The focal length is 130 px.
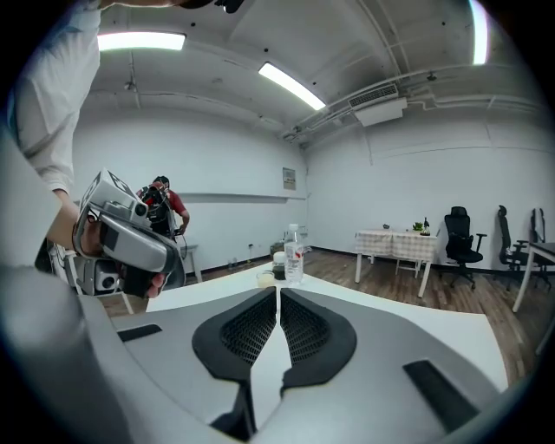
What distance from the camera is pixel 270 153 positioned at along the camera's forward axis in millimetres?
2864

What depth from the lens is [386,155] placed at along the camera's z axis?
1987mm

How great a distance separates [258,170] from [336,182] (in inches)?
72.16

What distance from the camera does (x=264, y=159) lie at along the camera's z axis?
2.782m

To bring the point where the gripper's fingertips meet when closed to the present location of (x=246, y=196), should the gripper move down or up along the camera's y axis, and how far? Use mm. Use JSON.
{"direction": "up", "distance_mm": 633}

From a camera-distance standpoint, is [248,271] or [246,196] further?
[246,196]

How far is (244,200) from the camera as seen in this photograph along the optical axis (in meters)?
2.650

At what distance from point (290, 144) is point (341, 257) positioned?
10.276 feet

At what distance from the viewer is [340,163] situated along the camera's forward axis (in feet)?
9.130

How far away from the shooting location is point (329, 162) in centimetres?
301.3

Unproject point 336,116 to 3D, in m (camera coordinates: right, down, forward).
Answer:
(1.193, -2.228, 2.135)

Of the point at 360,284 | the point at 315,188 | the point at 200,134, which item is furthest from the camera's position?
the point at 315,188

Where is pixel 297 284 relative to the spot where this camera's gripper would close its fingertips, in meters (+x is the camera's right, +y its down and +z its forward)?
(0.080, 0.172, 0.359)

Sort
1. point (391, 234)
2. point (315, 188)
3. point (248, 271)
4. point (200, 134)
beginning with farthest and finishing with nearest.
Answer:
point (315, 188) → point (200, 134) → point (391, 234) → point (248, 271)

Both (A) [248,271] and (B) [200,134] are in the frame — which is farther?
(B) [200,134]

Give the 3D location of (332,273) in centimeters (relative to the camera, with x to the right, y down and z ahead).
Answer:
(90.8, 82.9, 203.2)

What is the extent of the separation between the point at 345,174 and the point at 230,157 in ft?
8.280

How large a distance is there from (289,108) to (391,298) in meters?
3.658

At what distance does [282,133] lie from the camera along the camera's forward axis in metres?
2.802

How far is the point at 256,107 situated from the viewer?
2059 mm

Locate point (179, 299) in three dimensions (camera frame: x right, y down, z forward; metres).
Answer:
(-0.348, 0.265, 0.357)

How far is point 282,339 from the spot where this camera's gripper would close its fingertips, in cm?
23.3

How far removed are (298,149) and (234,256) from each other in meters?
3.243

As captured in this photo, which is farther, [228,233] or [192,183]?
[228,233]

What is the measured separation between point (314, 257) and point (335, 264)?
595 mm

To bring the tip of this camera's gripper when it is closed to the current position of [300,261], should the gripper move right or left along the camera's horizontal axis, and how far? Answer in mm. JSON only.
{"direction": "right", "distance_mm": 86}

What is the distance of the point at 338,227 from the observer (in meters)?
2.981
